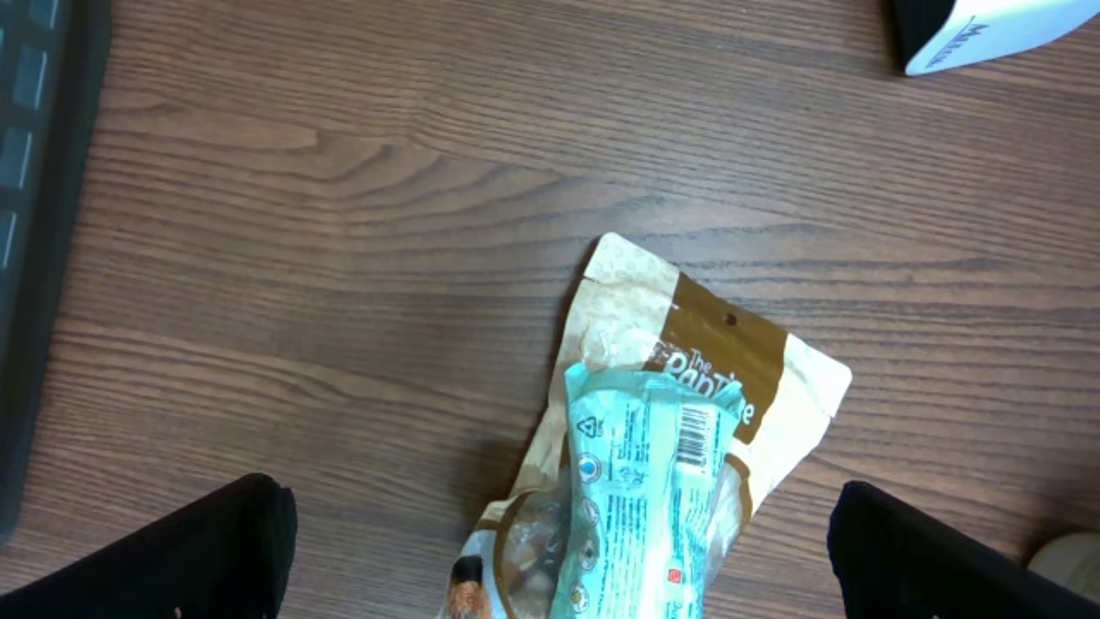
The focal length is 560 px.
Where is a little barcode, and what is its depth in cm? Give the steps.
Pixel: (696, 415)
Opposite edges: (690, 465), (697, 407)
Apparent span = √((697 - 690)² + (465 - 407)²) = 58 px
True span ≈ 2.5 cm
Depth = focal length × true span / apparent span = 560 × 2.5 / 58 = 24.1 cm
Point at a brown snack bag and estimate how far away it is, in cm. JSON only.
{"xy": [647, 324], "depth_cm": 26.2}
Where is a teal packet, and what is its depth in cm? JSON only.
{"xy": [650, 430], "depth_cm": 24.3}
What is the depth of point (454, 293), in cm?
29.7
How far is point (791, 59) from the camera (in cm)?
29.7
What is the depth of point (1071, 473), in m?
0.297
